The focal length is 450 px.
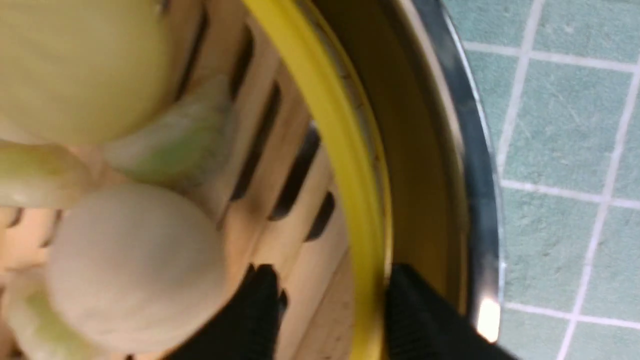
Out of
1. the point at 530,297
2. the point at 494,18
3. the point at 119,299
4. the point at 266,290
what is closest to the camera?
the point at 266,290

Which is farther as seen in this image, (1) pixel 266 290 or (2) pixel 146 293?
(2) pixel 146 293

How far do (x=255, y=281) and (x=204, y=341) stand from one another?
2.5 cm

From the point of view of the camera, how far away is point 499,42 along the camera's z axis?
0.157 meters

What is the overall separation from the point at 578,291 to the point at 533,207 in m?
0.038

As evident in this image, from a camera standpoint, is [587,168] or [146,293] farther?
[587,168]

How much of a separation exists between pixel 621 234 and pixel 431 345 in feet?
0.422

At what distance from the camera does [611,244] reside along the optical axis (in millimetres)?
169

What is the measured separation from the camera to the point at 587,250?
6.71 inches

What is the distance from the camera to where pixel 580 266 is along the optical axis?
172mm

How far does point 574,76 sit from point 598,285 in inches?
3.12

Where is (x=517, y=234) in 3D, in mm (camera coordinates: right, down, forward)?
(74, 19, 172)

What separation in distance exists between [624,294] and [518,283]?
0.129ft

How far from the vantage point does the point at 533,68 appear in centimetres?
15.8

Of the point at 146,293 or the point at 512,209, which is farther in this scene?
the point at 512,209

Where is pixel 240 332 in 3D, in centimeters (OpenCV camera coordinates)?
(-1.5, 2.7, 8.1)

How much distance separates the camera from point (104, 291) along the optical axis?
11.9cm

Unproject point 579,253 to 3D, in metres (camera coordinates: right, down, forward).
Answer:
(0.097, 0.026, 0.171)

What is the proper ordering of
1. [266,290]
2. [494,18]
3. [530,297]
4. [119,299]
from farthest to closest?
[530,297] → [494,18] → [119,299] → [266,290]

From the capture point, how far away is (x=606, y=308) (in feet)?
0.572

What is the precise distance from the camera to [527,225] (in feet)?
0.561

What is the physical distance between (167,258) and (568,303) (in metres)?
0.149

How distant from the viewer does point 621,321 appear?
0.175 m
